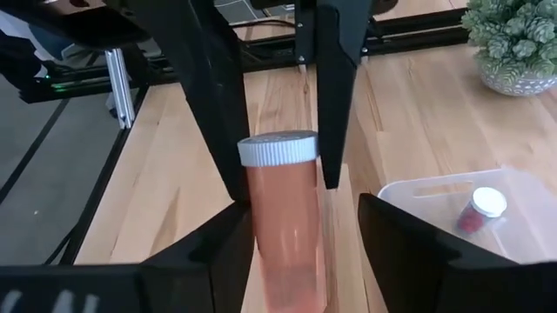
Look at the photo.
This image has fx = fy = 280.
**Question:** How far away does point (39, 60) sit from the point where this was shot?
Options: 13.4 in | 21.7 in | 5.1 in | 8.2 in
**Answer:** 21.7 in

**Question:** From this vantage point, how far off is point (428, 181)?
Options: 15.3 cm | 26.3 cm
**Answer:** 26.3 cm

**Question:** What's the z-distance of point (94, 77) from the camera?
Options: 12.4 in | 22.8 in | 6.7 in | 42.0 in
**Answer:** 22.8 in

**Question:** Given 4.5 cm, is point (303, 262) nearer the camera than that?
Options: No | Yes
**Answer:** No

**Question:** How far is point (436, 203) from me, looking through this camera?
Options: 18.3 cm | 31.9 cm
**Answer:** 31.9 cm

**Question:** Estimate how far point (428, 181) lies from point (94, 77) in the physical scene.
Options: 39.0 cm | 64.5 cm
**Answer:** 64.5 cm

